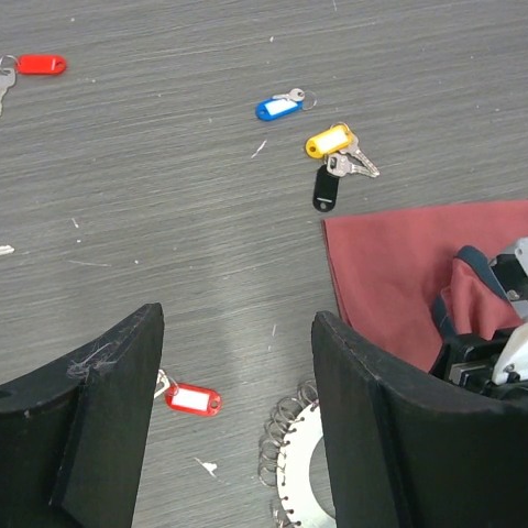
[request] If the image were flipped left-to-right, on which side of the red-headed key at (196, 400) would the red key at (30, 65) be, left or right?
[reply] right
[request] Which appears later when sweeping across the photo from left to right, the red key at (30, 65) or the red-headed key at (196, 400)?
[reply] the red-headed key
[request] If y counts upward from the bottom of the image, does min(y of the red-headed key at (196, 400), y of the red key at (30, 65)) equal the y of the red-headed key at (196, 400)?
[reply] yes
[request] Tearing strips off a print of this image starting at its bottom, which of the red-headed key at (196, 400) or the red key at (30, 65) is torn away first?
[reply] the red-headed key
